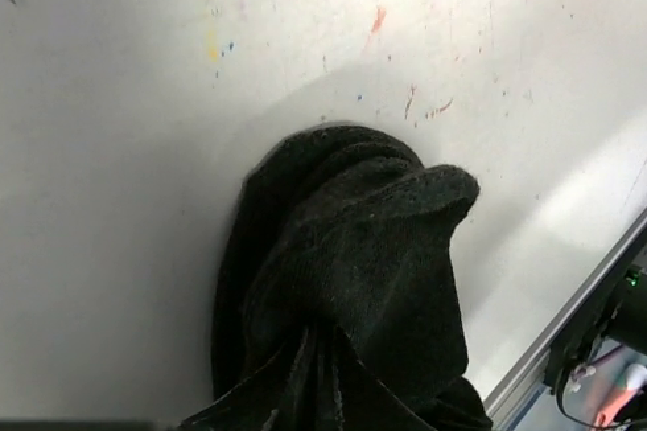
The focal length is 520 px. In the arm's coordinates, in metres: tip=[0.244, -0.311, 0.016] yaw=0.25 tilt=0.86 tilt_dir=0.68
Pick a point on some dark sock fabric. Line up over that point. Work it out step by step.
Dark sock fabric: pixel (336, 269)
Spot straight below the gripper: (302, 321)
Offset right in the image ≈ 0.001 m
Offset up in the image ≈ 0.024 m
Image right, in the arm's axes = (cos(yaw), sin(yaw)) = (cos(0.25), sin(0.25)) = (0.969, 0.247)
Image up, in the arm's axes = (-sin(yaw), cos(yaw)) = (-0.247, 0.969)
Move = offset right · image right + offset up · image up = 0.001 · (0.969, 0.247) + 0.024 · (-0.247, 0.969) = (-0.005, 0.024) m
Target = tip + move = (0.244, -0.311) + (-0.005, 0.024) = (0.239, -0.287) m
Distance to move = √((-0.005)² + 0.024²) = 0.025 m
Lined up before moving (within 0.02 m)? 0.025 ≥ 0.02, so no
